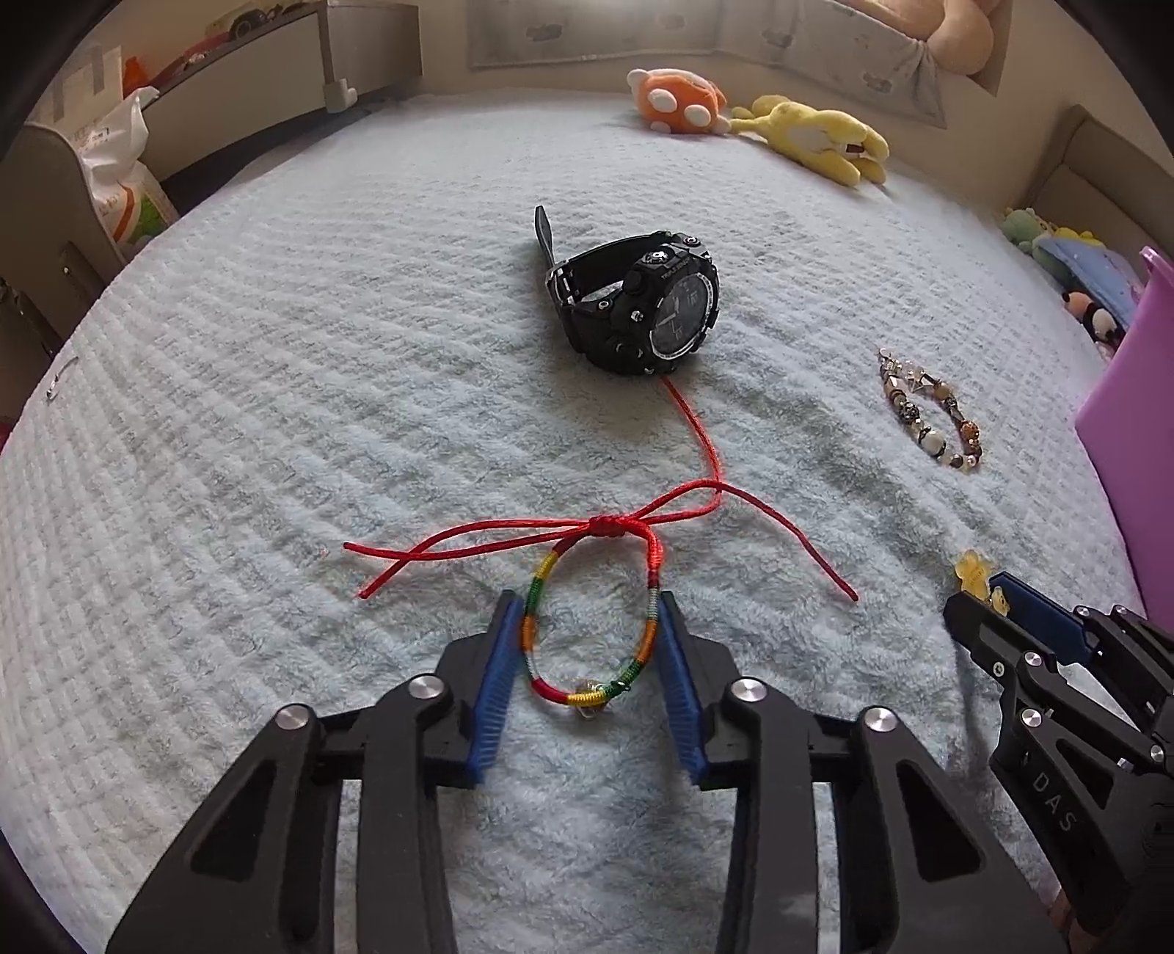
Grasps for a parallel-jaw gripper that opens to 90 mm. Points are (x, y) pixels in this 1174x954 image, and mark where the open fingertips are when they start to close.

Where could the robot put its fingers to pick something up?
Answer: [[544, 270], [718, 332]]

